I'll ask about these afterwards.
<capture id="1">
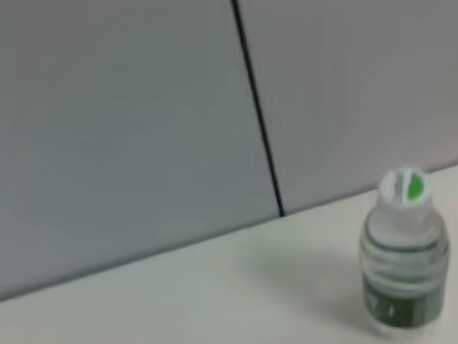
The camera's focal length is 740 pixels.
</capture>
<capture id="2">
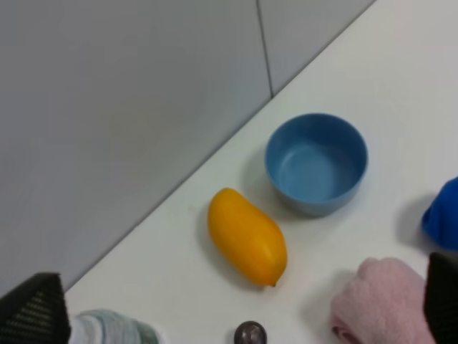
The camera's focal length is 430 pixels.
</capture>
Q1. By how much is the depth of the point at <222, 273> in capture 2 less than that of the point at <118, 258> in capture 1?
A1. 0.176 m

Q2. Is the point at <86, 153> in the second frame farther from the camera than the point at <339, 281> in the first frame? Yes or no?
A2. no

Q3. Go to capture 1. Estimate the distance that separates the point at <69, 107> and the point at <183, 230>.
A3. 0.190 m

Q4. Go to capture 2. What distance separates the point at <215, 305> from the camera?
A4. 0.474 m

